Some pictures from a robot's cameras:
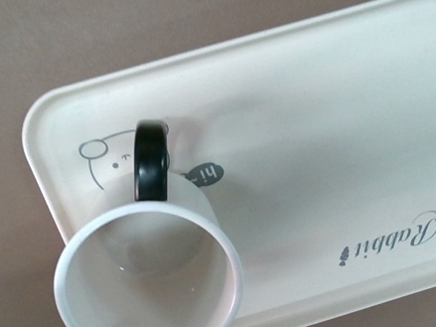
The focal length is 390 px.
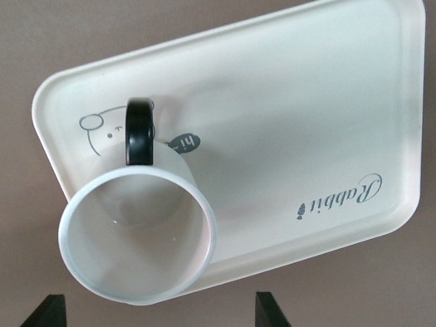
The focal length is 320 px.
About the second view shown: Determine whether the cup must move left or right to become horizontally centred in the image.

right

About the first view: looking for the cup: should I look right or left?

left

